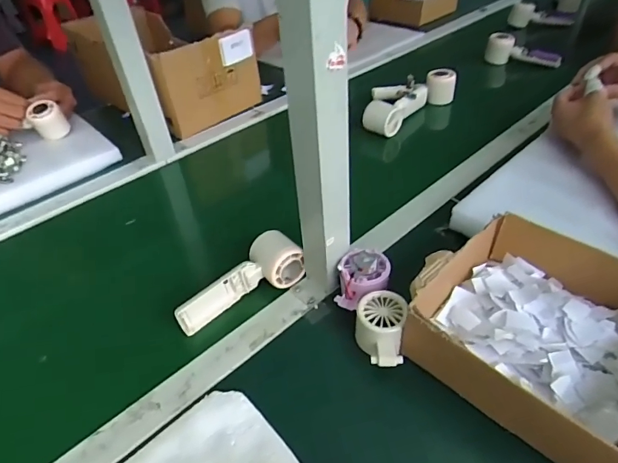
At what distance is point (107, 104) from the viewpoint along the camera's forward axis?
985 millimetres

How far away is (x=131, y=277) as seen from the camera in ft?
2.702

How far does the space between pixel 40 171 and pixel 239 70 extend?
40.0 cm

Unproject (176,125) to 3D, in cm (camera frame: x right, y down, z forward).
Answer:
(-25.1, -20.2, 81.3)

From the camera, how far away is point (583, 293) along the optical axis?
50.9 cm

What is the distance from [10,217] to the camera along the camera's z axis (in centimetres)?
67.8

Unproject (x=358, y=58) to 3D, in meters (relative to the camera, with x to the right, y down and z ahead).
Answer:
(0.124, -0.437, 1.082)

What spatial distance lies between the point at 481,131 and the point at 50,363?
106.2cm

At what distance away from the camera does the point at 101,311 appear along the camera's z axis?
2.637 feet

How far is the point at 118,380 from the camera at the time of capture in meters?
0.820

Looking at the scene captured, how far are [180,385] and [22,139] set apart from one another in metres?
0.625

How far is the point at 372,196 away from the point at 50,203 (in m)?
0.563

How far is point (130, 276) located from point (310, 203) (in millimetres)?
522

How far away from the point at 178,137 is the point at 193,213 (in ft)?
0.520

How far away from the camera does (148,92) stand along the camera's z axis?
0.702 metres

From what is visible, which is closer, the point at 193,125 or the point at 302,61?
the point at 302,61

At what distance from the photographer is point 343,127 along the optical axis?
40.0 cm

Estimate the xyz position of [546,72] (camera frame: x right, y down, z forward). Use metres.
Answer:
(0.536, -0.359, 0.966)

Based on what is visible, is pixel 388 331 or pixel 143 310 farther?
pixel 143 310

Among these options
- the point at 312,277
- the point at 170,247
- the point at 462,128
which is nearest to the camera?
the point at 312,277

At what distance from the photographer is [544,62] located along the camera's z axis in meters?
0.934

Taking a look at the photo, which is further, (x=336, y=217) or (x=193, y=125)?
(x=193, y=125)

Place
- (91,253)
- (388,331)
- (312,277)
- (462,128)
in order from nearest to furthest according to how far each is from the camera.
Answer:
1. (388,331)
2. (312,277)
3. (91,253)
4. (462,128)
